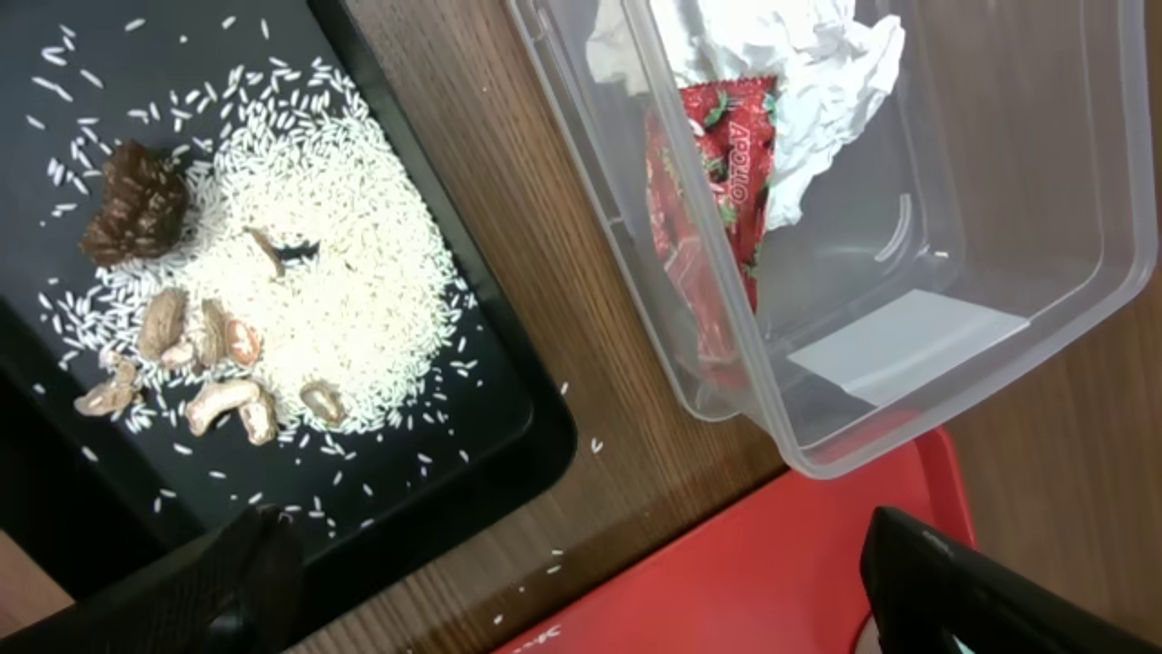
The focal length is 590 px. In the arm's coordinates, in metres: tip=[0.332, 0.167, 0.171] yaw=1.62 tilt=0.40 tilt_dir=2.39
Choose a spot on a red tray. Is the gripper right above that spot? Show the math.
Red tray: at (748, 587)
Where the gripper would land: (465, 333)
Gap right in the picture ≈ 0.160 m
Gap up in the picture ≈ -0.160 m
Picture right, in the arm's axes = (cos(yaw), sin(yaw)) = (cos(1.62), sin(1.62)) = (-0.049, 0.999)
Picture up, in the arm's axes = (-sin(yaw), cos(yaw)) = (-0.999, -0.049)
Move = gap right × picture right + gap up × picture up = 0.160 × (-0.049, 0.999) + (-0.160) × (-0.999, -0.049) = (0.152, 0.168) m
New position = tip + move = (0.332, 0.167) + (0.152, 0.168) = (0.484, 0.335) m
Length of the move = √(0.152² + 0.168²) = 0.227 m
Lined up (within 0.02 m)? 0.227 ≥ 0.02, so no
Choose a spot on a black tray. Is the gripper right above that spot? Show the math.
Black tray: at (433, 505)
Where the gripper would land: (465, 333)
Gap right in the picture ≈ -0.017 m
Gap up in the picture ≈ -0.080 m
Picture right, in the arm's axes = (cos(yaw), sin(yaw)) = (cos(1.62), sin(1.62)) = (-0.049, 0.999)
Picture up, in the arm's axes = (-sin(yaw), cos(yaw)) = (-0.999, -0.049)
Move = gap right × picture right + gap up × picture up = -0.017 × (-0.049, 0.999) + (-0.080) × (-0.999, -0.049) = (0.081, -0.013) m
New position = tip + move = (0.332, 0.167) + (0.081, -0.013) = (0.413, 0.154) m
Length of the move = √(0.081² + (-0.013)²) = 0.082 m
Lined up (within 0.02 m)? 0.082 ≥ 0.02, so no
